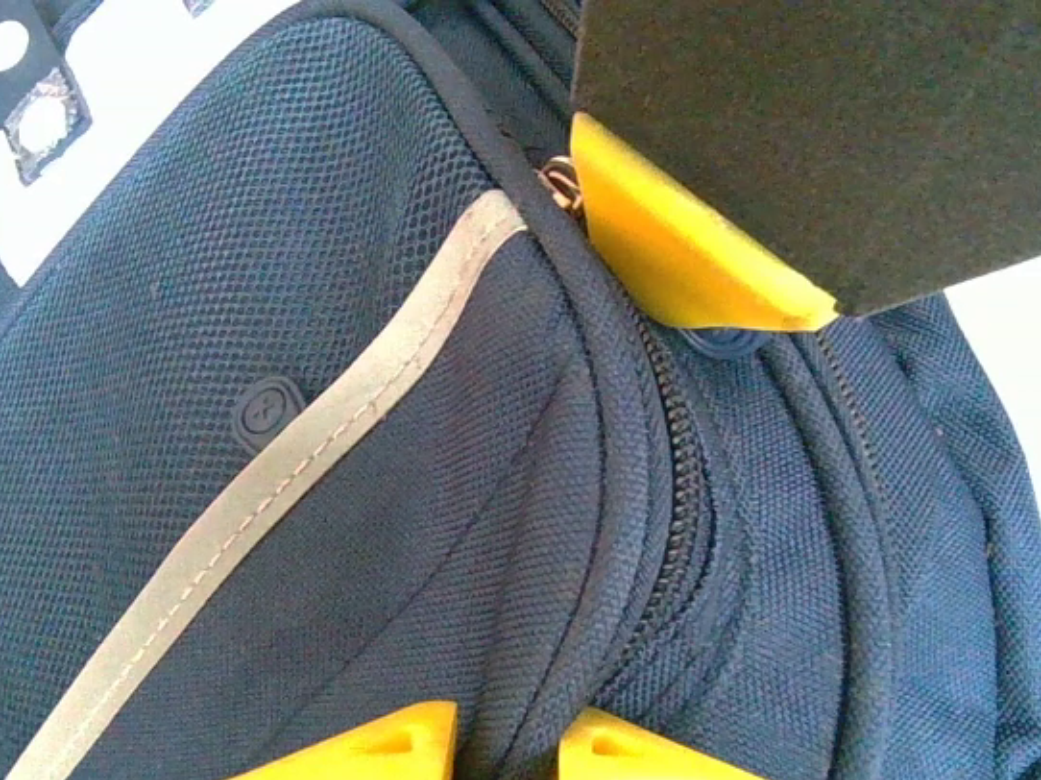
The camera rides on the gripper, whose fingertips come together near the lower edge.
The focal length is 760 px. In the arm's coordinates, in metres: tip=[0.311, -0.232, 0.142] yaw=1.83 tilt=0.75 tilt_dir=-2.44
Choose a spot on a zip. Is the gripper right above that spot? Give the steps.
Zip: at (678, 481)
Where the gripper would land: (503, 742)
Gap right in the image ≈ 0.023 m
Gap up in the image ≈ 0.030 m
Image right, in the arm's axes = (cos(yaw), sin(yaw)) = (cos(1.83), sin(1.83)) = (-0.256, 0.967)
Image up, in the arm's axes = (-sin(yaw), cos(yaw)) = (-0.967, -0.256)
Move = gap right × image right + gap up × image up = 0.023 × (-0.256, 0.967) + 0.030 × (-0.967, -0.256) = (-0.035, 0.015) m
Target = tip + move = (0.311, -0.232) + (-0.035, 0.015) = (0.276, -0.217) m
Length of the move = √((-0.035)² + 0.015²) = 0.038 m
Lined up (within 0.02 m)? 0.038 ≥ 0.02, so no
